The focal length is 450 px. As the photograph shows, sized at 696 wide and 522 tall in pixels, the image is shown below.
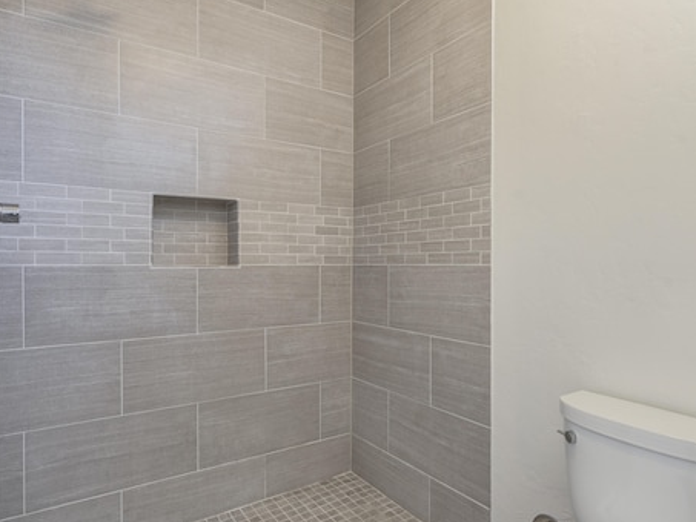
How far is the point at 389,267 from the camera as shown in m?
1.95

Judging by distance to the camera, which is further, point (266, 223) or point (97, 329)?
point (266, 223)

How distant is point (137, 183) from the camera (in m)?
1.71

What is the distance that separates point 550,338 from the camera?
1317mm

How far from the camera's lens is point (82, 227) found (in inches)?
63.5

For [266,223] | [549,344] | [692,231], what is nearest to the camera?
[692,231]

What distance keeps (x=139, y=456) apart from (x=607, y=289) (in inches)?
66.9

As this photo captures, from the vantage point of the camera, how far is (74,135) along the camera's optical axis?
1.60 m

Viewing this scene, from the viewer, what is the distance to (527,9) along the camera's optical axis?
140 cm

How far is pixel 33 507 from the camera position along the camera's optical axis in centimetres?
152

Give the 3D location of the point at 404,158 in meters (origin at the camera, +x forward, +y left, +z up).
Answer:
(1.88, -0.24, 0.43)

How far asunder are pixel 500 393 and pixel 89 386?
4.69 feet

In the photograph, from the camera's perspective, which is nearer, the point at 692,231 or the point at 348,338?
the point at 692,231

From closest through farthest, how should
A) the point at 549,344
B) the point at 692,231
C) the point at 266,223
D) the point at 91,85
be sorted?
the point at 692,231 → the point at 549,344 → the point at 91,85 → the point at 266,223

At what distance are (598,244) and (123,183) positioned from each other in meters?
1.60

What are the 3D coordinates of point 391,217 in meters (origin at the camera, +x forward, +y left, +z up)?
(1.95, -0.19, 0.19)

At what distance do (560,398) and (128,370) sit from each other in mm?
1473

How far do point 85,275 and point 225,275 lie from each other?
492mm

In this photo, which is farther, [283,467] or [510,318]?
[283,467]

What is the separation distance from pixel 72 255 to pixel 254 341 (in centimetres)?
74

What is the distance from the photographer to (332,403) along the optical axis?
6.97ft

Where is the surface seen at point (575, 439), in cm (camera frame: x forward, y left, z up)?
(108, -56, -44)

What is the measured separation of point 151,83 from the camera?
5.66 ft
